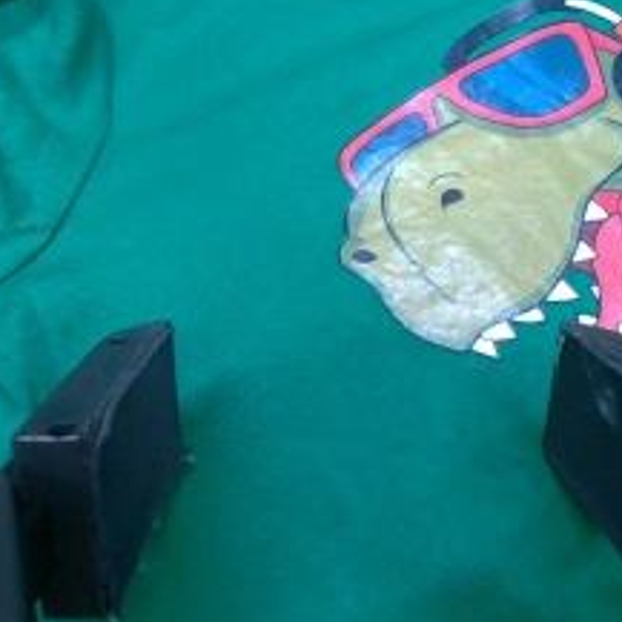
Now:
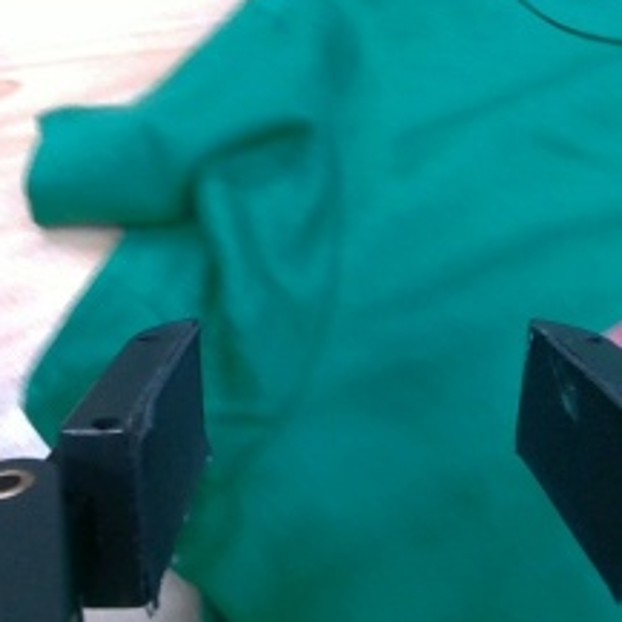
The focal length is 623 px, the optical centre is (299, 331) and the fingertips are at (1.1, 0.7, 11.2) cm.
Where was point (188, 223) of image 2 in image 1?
out of view
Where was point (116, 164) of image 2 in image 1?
out of view
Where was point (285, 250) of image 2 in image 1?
[53, 89]
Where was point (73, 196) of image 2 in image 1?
out of view
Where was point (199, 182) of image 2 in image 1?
out of view
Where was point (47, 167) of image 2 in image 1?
out of view
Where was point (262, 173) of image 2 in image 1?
[16, 21]
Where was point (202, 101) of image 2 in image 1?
out of view
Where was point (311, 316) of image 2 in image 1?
[84, 144]
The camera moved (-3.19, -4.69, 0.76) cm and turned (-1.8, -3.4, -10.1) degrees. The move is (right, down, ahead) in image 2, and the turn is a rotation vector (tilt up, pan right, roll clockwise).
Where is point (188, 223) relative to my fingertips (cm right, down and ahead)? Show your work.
Match in image 1: out of view, so can't triangulate
Depth by eye ≈ 13.4 cm
Right of the camera = (x - centre x) · depth / focal length = (188 - 299) · 13.4 / 623 = -2.4 cm
Down from the camera = (y - centre y) · depth / focal length = (223 - 331) · 13.4 / 623 = -2.3 cm
From the fingertips = (right, down, depth) - fingertips = (-2.4, -2.3, 13.4) - (1.1, 0.7, 11.2) = (-3.5, -3.0, 2.2) cm
Between the fingers? no
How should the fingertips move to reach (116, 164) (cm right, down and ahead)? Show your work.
Match in image 1: out of view, so can't triangulate
Depth by eye ≈ 12.3 cm
Right of the camera = (x - centre x) · depth / focal length = (116 - 299) · 12.3 / 623 = -3.6 cm
Down from the camera = (y - centre y) · depth / focal length = (164 - 331) · 12.3 / 623 = -3.3 cm
From the fingertips = (right, down, depth) - fingertips = (-3.6, -3.3, 12.3) - (1.1, 0.7, 11.2) = (-4.7, -4.0, 1.1) cm
Between the fingers? no
